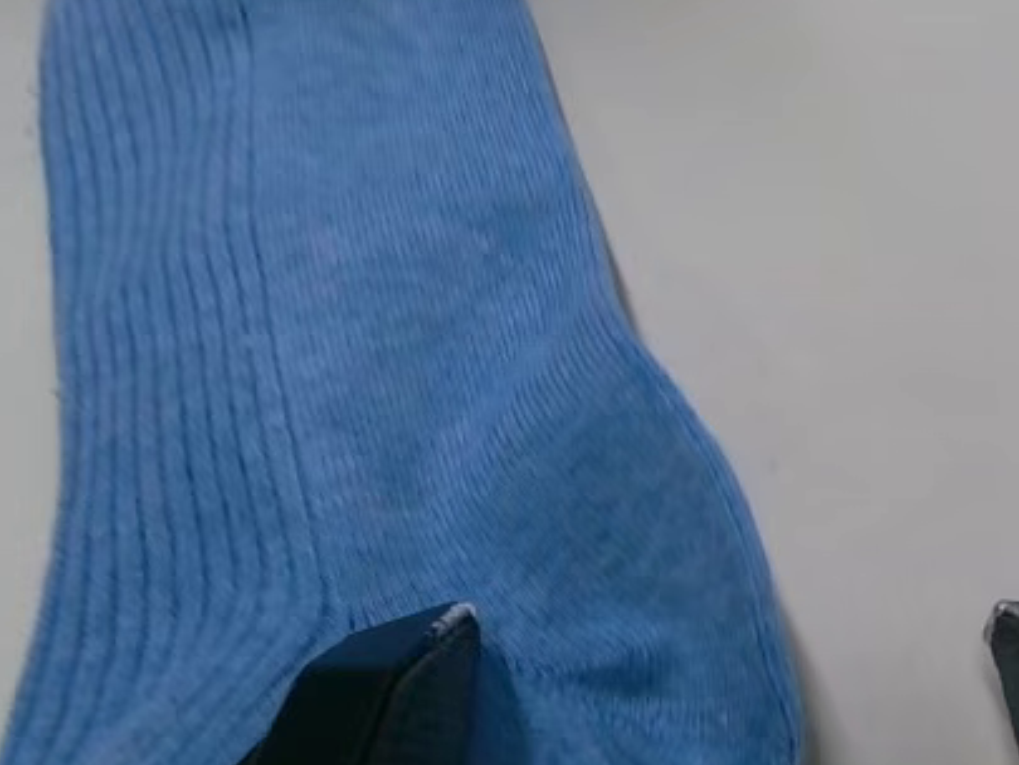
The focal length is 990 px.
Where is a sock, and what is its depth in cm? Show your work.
Position in the image: (366, 396)
Edge pixels: (63, 477), (768, 579)
Span in the image = √((768 − 63)² + (579 − 477)²) = 712 px
True span ≈ 8.1 cm
Distance from the camera = focal length × true span / span in the image = 990 × 8.1 / 712 = 11.3 cm
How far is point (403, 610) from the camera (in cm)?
10.5
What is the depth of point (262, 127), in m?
0.145
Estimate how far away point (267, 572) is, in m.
0.106
